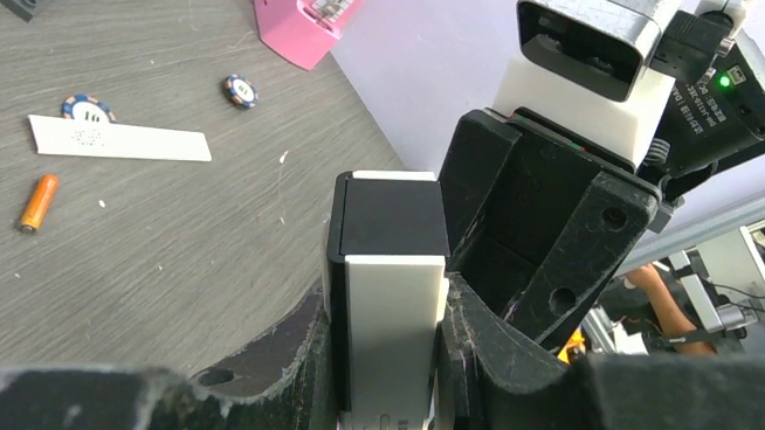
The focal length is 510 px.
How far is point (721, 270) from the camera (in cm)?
91.1
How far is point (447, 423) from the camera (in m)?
0.097
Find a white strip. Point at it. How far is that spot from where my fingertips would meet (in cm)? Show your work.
Where the fingertips would meet: pixel (393, 275), depth ≈ 14.9 cm
White strip: pixel (78, 138), depth ≈ 37.2 cm
Forward = object depth − fingertip depth = 37.2 − 14.9 = 22.3 cm
Right of the fingertips ≈ -23.9 cm
Down from the fingertips ≈ -7.3 cm
Straight-line distance = √(forward² + right² + down²) = √(22.3² + (-23.9)² + (-7.3)²) = 33.5 cm
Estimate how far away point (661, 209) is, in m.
0.182
